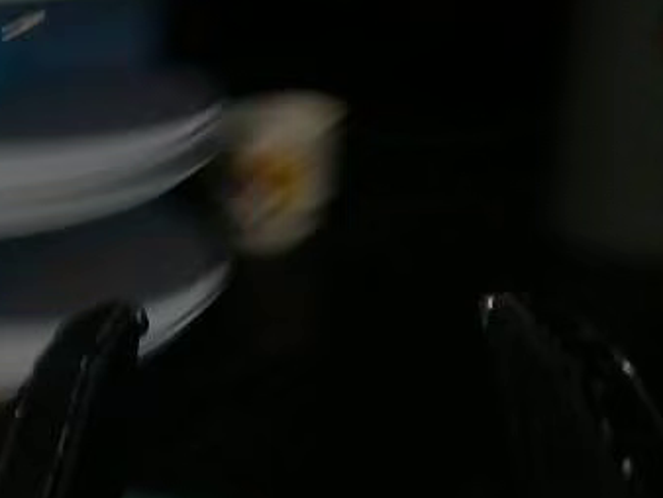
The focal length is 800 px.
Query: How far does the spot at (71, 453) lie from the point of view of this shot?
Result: 73 mm
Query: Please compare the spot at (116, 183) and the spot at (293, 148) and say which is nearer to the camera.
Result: The spot at (116, 183)
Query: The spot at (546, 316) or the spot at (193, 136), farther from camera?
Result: The spot at (193, 136)
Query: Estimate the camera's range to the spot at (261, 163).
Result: 505 mm
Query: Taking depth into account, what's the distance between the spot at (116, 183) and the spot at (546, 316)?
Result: 299 mm
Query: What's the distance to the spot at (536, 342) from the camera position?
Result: 95 mm
